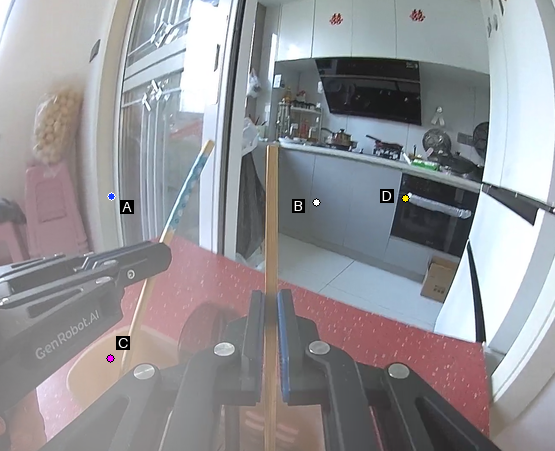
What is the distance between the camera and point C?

about 0.4 ft

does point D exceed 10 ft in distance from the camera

no

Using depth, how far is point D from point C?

about 5.7 ft

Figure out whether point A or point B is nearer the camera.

point A

